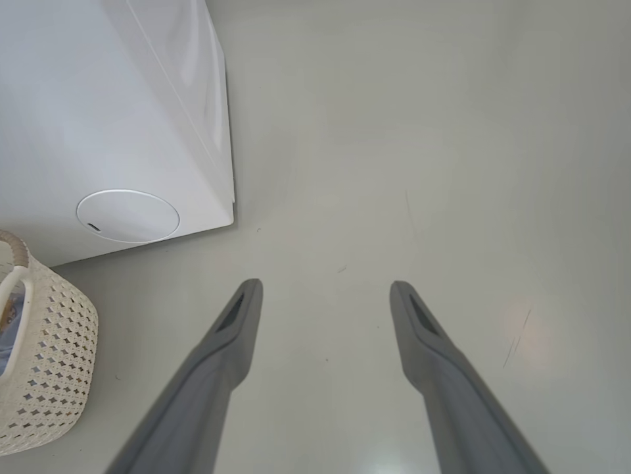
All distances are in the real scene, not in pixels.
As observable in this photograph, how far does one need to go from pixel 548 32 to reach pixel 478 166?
34.2cm

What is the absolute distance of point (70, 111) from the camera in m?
0.249

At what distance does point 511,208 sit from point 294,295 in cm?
28.4

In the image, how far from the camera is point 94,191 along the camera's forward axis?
0.326 metres

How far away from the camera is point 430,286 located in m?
0.366

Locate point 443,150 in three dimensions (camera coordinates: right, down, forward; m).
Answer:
(0.178, -0.121, 0.455)

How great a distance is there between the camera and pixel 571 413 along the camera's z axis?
291 mm

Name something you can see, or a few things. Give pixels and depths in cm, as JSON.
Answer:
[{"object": "washing machine", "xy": [59, 99], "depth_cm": 23.9}]

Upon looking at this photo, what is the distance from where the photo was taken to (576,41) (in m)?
0.529

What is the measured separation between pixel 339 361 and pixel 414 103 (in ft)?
1.311

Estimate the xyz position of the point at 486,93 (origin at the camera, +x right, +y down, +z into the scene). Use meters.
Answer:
(0.264, -0.221, 0.498)

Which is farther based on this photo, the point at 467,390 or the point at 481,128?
the point at 481,128

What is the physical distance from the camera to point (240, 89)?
0.589 meters

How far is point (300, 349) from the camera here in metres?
0.352

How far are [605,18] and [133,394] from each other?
36.47 inches

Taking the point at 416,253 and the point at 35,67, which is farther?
the point at 416,253

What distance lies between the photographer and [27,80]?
22.1 centimetres

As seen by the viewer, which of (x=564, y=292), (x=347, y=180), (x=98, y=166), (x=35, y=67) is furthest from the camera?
(x=347, y=180)
